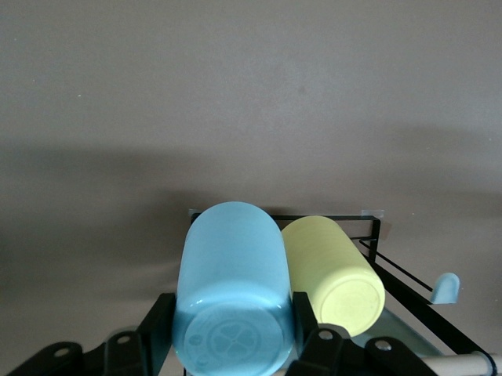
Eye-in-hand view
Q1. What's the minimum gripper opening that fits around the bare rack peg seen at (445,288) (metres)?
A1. 0.021 m or so.

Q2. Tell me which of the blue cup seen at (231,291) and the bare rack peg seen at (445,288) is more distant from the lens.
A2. That would be the bare rack peg.

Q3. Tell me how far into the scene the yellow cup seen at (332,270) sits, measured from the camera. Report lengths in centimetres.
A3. That's 20.9 cm.

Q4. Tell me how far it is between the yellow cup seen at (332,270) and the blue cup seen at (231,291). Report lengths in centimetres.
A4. It's about 10.4 cm.

